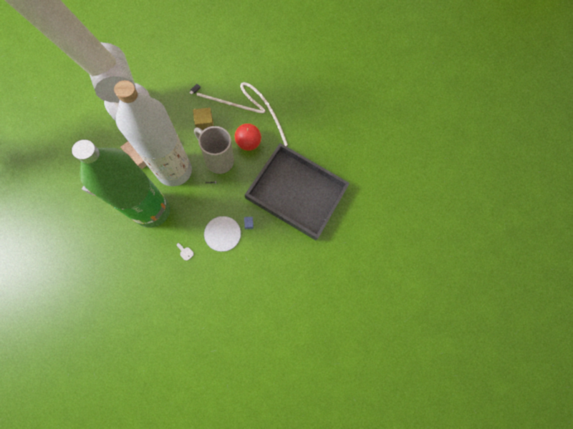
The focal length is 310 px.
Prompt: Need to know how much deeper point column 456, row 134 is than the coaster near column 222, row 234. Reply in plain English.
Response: 14.7 cm more distance.

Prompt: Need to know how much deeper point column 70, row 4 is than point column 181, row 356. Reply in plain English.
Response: 21.7 cm more distance.

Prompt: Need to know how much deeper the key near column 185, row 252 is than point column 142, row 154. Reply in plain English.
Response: 11.8 cm more distance.

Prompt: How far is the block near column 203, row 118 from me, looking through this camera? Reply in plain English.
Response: I'd estimate 78.4 cm.

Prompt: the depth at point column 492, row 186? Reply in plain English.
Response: About 86.0 cm.

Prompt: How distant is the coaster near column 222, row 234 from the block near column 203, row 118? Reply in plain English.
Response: 29.7 cm

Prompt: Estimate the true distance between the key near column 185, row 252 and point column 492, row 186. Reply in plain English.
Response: Somewhere around 83.0 cm.

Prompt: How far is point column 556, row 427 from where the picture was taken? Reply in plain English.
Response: It's roughly 70.7 cm from the lens.

